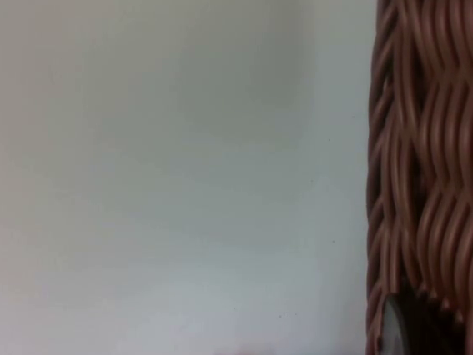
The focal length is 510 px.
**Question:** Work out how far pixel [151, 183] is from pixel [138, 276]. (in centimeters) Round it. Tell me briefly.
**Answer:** As the crow flies, pixel [151, 183] to pixel [138, 276] is 6 cm.

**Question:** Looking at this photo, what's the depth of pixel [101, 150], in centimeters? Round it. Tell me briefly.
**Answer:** Pixel [101, 150] sits 31 cm from the camera.

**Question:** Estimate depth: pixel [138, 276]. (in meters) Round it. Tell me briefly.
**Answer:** Looking through the camera, pixel [138, 276] is about 0.32 m away.

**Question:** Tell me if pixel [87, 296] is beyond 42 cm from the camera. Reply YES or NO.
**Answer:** NO

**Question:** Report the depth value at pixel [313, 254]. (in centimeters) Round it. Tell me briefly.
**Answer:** The range from the camera to pixel [313, 254] is 38 cm.

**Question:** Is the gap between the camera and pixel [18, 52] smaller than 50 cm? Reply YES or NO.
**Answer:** YES

